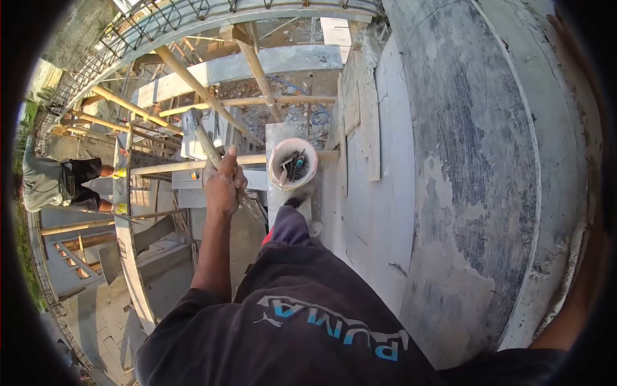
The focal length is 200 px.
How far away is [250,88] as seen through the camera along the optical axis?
3.125 m

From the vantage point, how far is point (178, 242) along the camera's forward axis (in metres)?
2.546

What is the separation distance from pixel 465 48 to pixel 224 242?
0.490 m

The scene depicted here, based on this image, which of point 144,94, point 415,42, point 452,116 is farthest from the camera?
point 144,94

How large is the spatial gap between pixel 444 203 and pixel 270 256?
383 mm

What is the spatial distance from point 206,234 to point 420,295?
1.274 feet

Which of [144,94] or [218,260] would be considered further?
[144,94]

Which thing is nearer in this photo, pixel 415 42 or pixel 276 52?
pixel 415 42

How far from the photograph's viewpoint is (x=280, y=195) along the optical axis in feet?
4.249

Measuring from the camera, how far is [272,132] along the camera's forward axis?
1.311m

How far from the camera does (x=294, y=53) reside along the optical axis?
1.389 meters

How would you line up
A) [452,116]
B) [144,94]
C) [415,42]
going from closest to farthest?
[452,116] < [415,42] < [144,94]

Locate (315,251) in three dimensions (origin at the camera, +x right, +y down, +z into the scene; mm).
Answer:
(6, 154, 463)

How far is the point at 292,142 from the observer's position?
1.154 metres

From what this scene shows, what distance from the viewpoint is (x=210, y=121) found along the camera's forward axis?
70.85 inches

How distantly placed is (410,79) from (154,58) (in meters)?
1.185

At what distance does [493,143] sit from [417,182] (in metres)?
0.185

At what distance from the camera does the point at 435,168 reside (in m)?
0.256

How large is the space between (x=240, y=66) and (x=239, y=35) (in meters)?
1.096

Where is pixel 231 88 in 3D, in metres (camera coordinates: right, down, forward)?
(-1.469, -1.774, 3.021)

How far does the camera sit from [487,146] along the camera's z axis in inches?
5.69

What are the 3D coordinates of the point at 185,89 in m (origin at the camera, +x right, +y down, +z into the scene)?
(-1.242, -0.958, 1.452)
